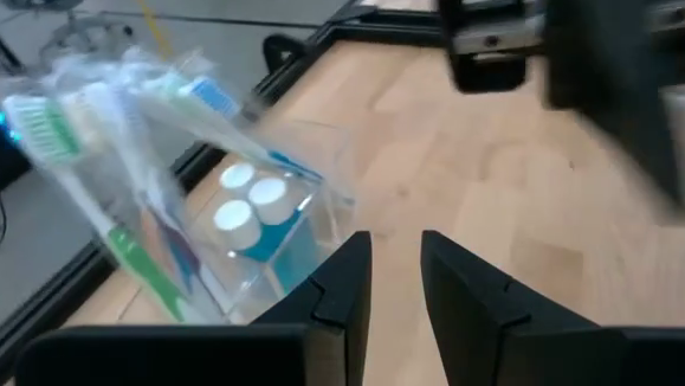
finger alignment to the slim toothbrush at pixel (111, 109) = Left: 4.7 inches; up: 1.0 inches.
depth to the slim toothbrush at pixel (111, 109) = 6.6 inches.
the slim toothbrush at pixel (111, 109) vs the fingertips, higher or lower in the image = Higher.
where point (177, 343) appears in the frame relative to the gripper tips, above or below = Below.
